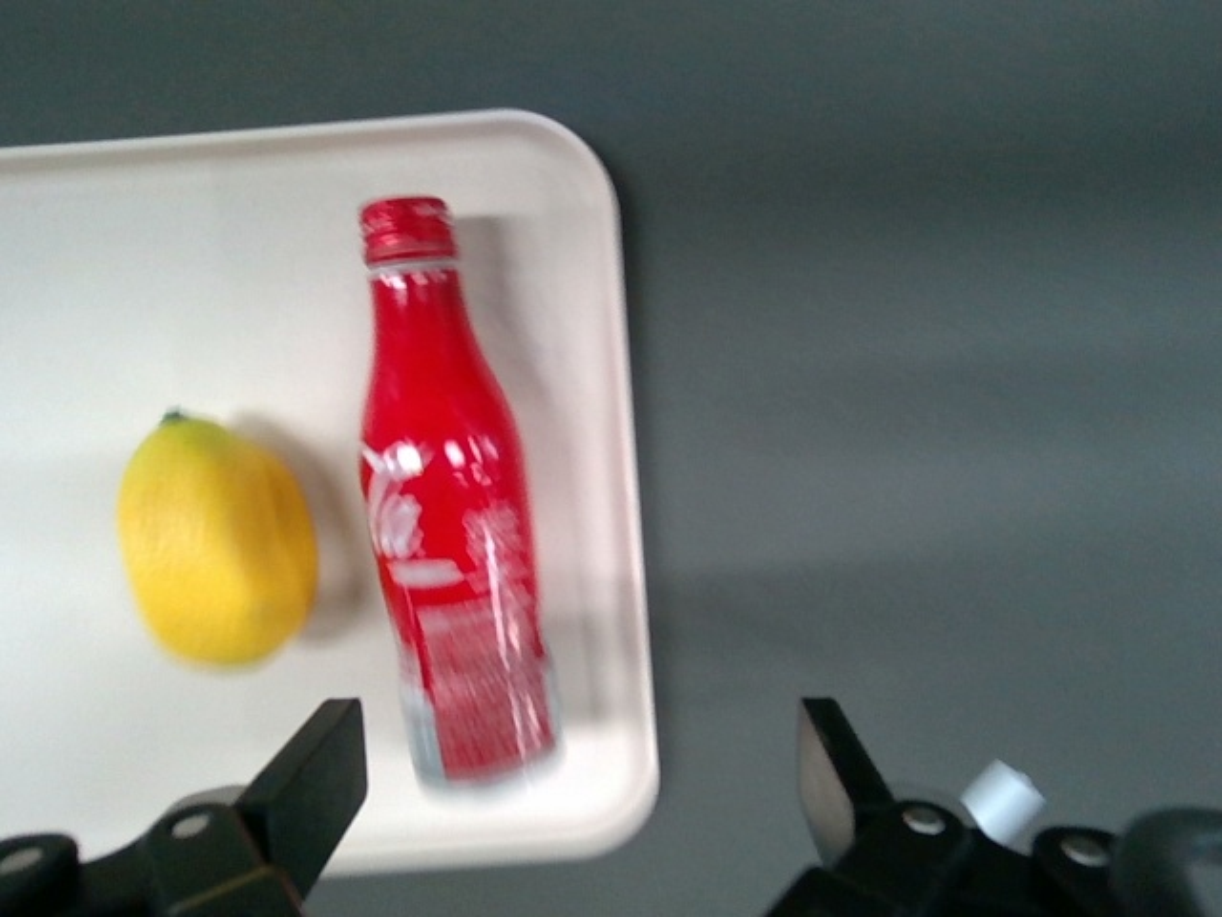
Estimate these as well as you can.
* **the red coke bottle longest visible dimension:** 17.5 cm
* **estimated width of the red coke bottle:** 4.7 cm
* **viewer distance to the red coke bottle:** 20.9 cm
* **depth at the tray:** 25.4 cm
